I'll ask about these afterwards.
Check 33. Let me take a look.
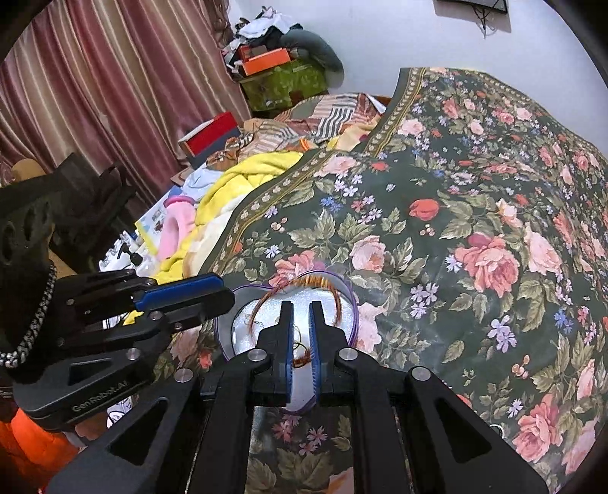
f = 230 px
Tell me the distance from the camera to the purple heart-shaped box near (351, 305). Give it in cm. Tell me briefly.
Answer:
15.2 cm, roughly.
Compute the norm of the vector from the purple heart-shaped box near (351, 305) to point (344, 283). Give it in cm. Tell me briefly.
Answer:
Roughly 1.6 cm.
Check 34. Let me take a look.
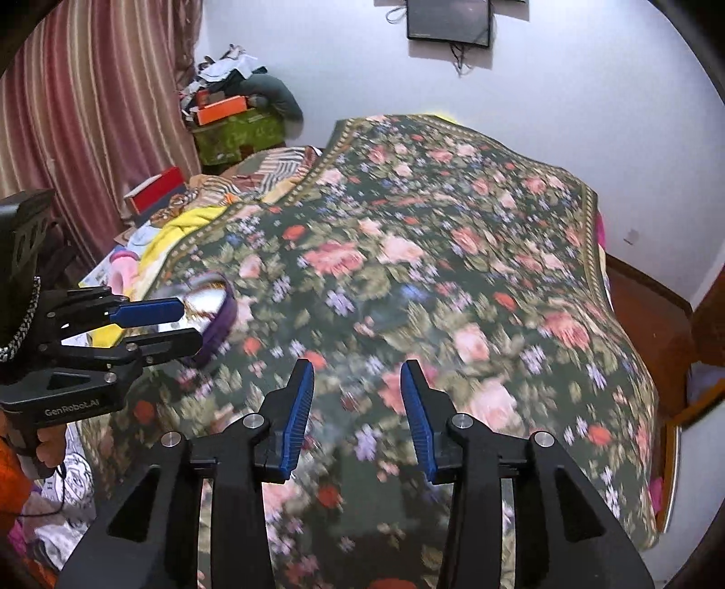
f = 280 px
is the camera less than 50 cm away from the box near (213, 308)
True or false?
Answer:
true
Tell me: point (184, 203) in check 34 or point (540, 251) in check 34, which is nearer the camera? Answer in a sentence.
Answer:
Pretty sure it's point (540, 251) in check 34.
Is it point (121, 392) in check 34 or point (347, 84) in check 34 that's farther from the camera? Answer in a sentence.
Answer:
Point (347, 84) in check 34 lies farther out.
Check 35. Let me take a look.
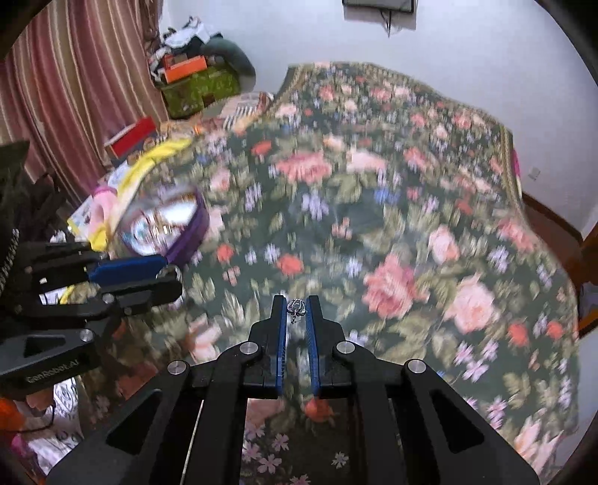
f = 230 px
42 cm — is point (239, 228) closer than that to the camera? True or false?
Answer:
true
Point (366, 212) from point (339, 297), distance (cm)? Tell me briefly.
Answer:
Best guess: 8.2 cm.
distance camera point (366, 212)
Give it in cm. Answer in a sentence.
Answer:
That's 20.4 cm.
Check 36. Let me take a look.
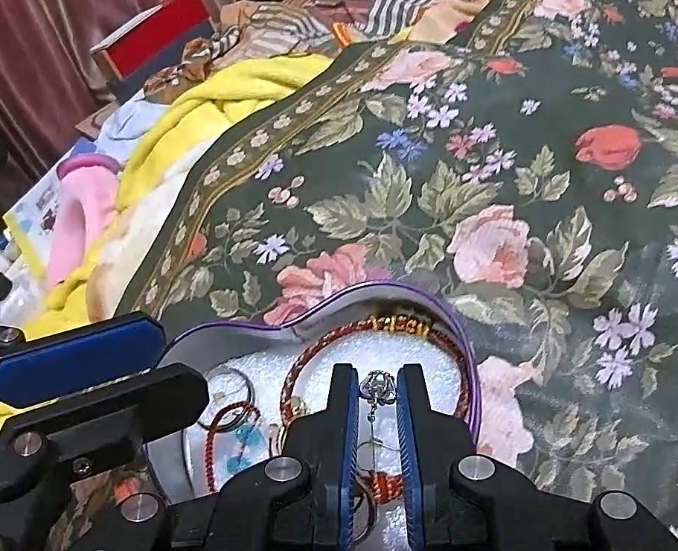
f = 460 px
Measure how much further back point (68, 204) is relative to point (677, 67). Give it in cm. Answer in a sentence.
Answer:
It's 22.5 cm deeper.
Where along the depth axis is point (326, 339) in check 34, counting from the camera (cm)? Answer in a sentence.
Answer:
The depth is 25.6 cm.
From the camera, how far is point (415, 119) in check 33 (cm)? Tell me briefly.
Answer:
37.1 cm from the camera.
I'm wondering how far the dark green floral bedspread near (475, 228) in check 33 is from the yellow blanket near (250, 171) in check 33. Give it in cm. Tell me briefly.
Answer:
~36.9 cm
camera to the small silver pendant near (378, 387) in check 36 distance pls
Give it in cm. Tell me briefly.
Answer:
About 12.7 cm from the camera.
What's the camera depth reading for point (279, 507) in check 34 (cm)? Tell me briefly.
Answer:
Approximately 15.6 cm.
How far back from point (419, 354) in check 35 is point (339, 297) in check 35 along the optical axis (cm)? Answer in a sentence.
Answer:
Point (339, 297) in check 35 is farther by 5.9 cm.
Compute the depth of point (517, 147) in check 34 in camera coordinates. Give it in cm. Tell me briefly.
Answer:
About 107.5 cm from the camera.
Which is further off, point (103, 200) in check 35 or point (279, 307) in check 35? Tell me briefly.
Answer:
Point (103, 200) in check 35, by depth.
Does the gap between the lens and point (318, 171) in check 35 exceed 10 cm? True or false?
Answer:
true
